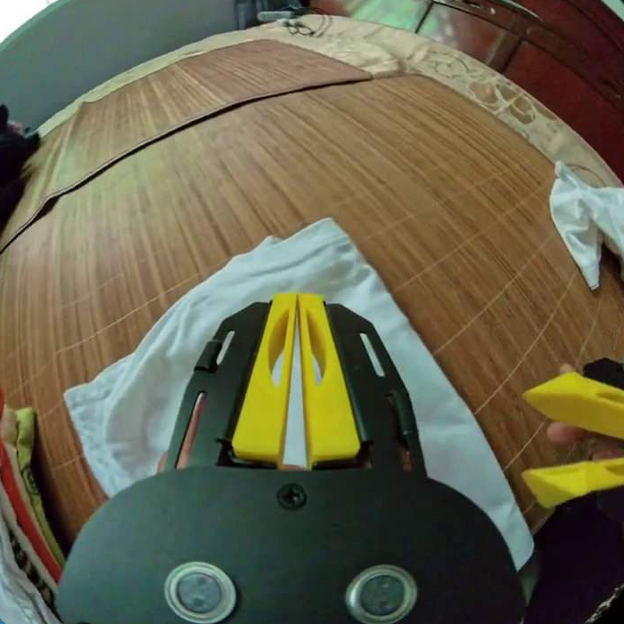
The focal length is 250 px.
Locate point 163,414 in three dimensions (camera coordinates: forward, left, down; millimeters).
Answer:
(173, 119, 85)

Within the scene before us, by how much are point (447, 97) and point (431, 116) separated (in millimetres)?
180

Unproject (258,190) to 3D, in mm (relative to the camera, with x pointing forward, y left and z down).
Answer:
(283, 65, -150)

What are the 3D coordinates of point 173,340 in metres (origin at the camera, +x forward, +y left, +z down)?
(0.194, 0.118, 0.026)

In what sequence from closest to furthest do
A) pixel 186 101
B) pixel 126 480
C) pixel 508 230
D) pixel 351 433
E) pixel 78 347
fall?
pixel 351 433 → pixel 126 480 → pixel 78 347 → pixel 508 230 → pixel 186 101

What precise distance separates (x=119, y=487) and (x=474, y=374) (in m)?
0.343

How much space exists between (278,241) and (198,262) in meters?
0.091

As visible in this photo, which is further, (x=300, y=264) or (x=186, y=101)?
(x=186, y=101)

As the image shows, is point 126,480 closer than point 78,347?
Yes

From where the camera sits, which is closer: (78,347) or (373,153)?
(78,347)

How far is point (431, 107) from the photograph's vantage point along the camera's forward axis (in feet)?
1.311

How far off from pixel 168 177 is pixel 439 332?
398mm

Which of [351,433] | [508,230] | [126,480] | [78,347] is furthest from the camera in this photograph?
[508,230]

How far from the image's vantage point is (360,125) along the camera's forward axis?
347 millimetres

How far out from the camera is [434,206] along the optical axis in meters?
0.282

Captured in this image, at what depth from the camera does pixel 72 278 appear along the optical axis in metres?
0.233

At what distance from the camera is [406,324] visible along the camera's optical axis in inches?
8.13

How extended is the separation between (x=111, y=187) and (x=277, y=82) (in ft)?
1.376

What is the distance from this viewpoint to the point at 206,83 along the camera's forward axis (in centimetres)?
42.7

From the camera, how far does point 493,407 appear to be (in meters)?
0.195

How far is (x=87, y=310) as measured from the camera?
8.64 inches

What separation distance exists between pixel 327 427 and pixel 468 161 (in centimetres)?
46.2

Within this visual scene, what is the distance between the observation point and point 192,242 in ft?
0.833
